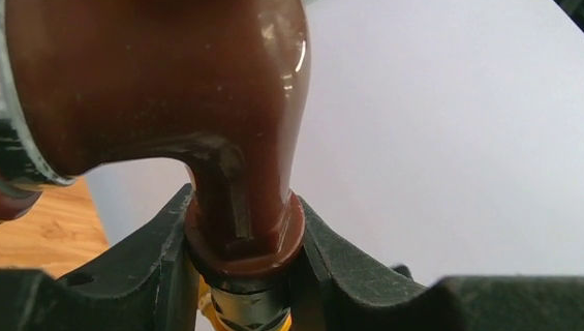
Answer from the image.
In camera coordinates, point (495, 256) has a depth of 761 millimeters.
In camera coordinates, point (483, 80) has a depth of 826 millimeters.
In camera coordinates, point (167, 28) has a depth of 60 millimeters.
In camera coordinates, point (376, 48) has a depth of 872 millimeters.
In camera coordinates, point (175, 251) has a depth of 93 millimeters.
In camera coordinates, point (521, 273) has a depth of 749 millimeters.
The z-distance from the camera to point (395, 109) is 841 millimeters.
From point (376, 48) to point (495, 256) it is 423 millimeters.
